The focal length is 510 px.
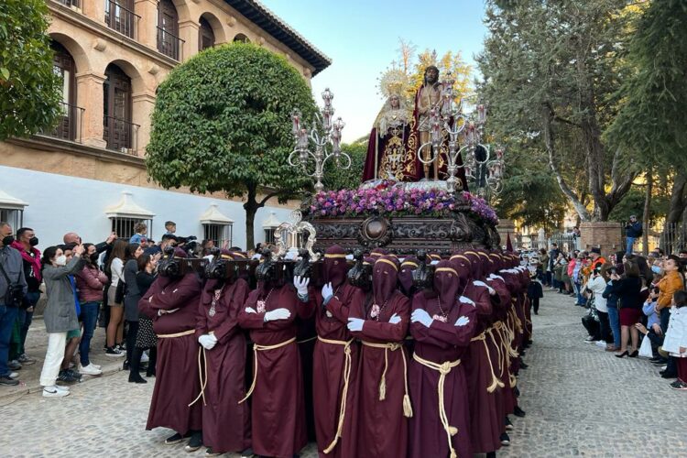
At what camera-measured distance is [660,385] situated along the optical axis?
7180mm

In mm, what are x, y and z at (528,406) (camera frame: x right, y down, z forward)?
(2304, 2202, 6277)

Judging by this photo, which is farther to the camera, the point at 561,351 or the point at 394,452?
the point at 561,351

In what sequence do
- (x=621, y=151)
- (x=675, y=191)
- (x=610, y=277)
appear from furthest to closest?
(x=675, y=191) → (x=621, y=151) → (x=610, y=277)

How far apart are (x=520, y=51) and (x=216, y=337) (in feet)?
61.3

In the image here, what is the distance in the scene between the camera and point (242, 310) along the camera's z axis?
4.80 metres

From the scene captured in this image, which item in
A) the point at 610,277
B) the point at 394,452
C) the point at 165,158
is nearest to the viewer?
the point at 394,452

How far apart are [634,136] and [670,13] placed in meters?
2.54

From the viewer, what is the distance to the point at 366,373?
4.37 metres

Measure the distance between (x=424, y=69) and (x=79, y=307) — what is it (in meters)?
8.36

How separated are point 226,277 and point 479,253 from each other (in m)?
2.81

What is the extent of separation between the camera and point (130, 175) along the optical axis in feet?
59.6

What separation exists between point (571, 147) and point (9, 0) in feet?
72.3

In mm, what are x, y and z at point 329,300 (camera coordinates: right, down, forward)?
(-128, 648, 4551)

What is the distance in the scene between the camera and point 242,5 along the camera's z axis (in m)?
23.4

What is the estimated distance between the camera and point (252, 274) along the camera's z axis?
5.20 m

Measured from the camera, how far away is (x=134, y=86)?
19250 mm

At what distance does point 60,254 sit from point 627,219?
112ft

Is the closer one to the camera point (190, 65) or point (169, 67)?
point (190, 65)

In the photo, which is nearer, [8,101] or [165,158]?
[8,101]

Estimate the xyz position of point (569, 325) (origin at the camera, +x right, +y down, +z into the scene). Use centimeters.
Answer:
(563, 241, 1259)

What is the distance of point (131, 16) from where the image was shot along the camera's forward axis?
19.2m

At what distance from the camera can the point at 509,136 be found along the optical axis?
21.5 meters
